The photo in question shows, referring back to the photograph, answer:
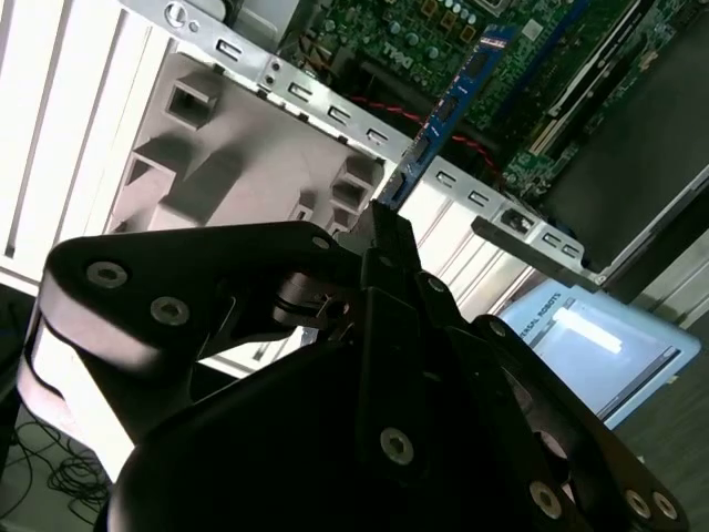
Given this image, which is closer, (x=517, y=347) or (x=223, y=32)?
(x=517, y=347)

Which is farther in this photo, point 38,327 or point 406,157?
point 406,157

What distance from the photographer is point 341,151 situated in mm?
395

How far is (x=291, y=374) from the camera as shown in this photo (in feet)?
0.251

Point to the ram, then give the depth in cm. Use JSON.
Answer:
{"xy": [450, 110], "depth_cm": 16.6}

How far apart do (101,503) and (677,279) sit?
7.058ft

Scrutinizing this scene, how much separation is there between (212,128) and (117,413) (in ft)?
1.179

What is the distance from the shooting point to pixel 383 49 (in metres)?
0.346

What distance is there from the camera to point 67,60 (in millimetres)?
359

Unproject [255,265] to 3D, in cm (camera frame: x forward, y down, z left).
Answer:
(9.5, 0.0, 2.1)

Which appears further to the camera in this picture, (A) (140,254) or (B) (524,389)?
(B) (524,389)

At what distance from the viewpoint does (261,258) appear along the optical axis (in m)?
0.097

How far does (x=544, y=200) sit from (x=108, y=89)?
0.398 m

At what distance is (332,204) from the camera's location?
1.373 ft

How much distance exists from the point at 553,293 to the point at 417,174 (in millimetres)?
333

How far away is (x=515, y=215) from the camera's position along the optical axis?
248 millimetres

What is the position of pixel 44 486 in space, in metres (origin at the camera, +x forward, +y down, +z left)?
(1.732, 0.889, 1.231)

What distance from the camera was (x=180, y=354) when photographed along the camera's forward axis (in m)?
0.069
